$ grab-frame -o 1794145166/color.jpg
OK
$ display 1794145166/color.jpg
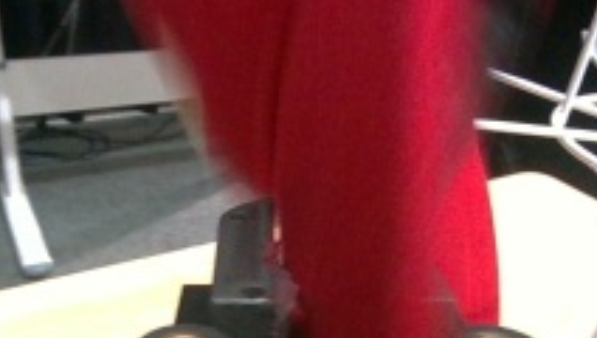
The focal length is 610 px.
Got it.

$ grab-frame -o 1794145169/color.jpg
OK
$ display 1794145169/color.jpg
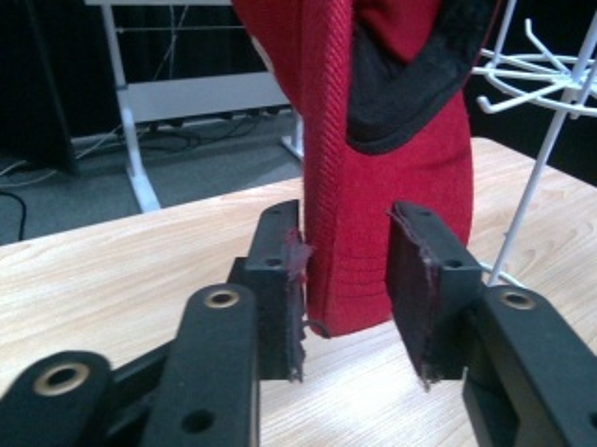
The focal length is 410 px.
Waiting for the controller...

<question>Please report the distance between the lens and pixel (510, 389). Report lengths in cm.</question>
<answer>5.9</answer>
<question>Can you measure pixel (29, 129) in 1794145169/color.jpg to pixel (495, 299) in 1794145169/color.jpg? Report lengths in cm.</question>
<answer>172.3</answer>
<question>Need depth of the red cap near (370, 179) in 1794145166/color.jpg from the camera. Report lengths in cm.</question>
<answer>7.0</answer>
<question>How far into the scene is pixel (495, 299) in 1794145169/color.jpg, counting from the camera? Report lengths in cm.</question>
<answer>7.0</answer>
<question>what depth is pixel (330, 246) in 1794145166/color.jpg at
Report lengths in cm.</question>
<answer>7.8</answer>
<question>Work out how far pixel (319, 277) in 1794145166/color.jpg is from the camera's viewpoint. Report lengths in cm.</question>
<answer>8.1</answer>
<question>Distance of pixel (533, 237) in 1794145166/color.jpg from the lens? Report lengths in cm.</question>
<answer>57.8</answer>
